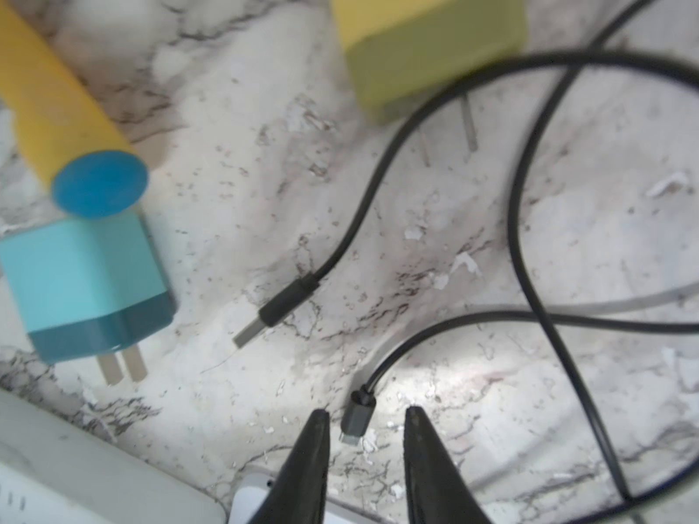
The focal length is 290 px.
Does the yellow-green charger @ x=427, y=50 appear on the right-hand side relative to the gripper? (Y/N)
Y.

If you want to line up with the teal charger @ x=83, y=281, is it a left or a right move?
Looks like left.

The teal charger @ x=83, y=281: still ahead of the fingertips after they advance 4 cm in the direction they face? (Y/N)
N.

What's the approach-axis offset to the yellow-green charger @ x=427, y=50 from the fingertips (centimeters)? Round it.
2 cm.

